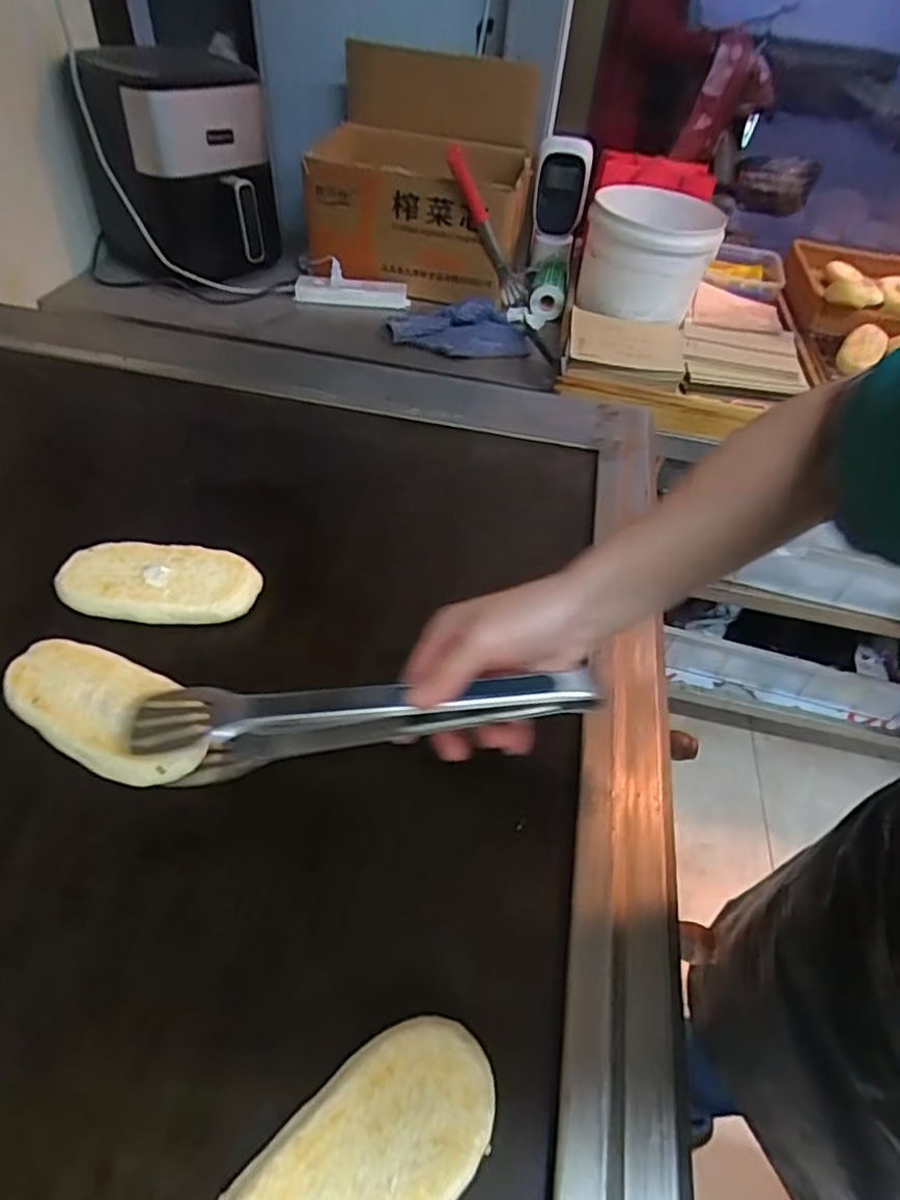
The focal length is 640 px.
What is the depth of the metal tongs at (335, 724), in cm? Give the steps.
Edges: (127, 730), (594, 707)
Actual span: about 28.4 cm
Span in the image = sqrt((594 - 127)^2 + (730 - 707)^2) = 468 px
Distance from the camera = focal length * actual span / span in the image = 640 * 28.4 / 468 = 38.8 cm
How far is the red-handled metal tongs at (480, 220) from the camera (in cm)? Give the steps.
Edges: (455, 145), (520, 306)
Actual span: about 30.6 cm
Span in the image = sqrt((520 - 455)^2 + (306 - 145)^2) = 174 px
Distance from the camera = focal length * actual span / span in the image = 640 * 30.6 / 174 = 112.6 cm
